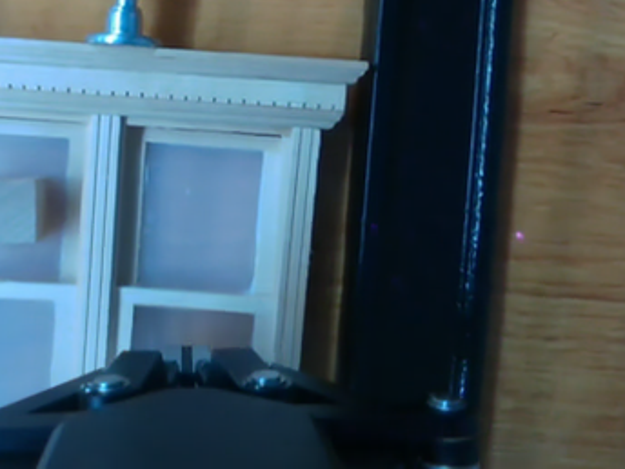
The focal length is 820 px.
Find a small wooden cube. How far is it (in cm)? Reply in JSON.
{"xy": [8, 197], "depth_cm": 25.5}
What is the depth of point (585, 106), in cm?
27.7
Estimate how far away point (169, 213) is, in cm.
27.4
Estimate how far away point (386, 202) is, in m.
0.27
